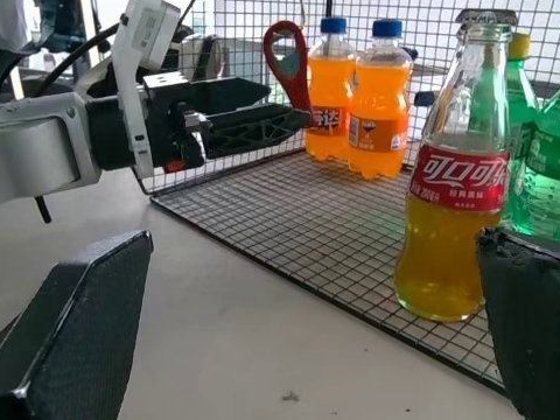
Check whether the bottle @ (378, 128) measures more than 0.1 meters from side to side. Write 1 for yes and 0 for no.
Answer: 0
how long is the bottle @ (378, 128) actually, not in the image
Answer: Somewhere around 0.157 meters.
